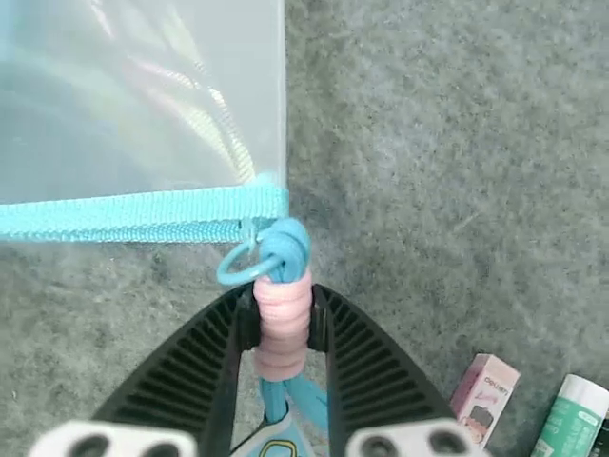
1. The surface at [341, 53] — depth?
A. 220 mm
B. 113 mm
A
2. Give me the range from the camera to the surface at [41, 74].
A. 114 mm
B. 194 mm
B
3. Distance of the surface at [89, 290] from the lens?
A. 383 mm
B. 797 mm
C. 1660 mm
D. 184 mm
D
